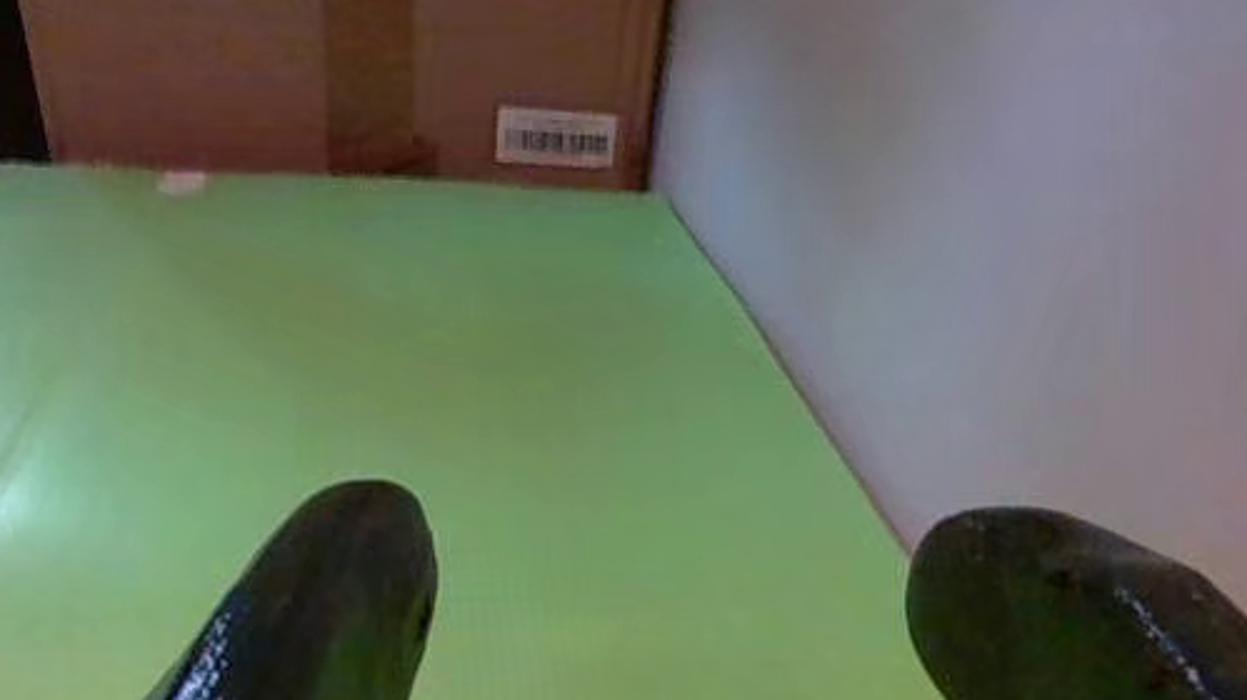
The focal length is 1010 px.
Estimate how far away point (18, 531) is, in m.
0.26
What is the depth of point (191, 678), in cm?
6.5
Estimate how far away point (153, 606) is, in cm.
24.4
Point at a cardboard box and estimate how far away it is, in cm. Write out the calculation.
Location: (293, 41)
Edge pixels: (31, 48), (658, 48)
Size in pixels = 658 - 31 = 627 px
Actual size: about 33.1 cm
Depth = focal length * actual size / size in pixels = 1010 * 33.1 / 627 = 53.3 cm
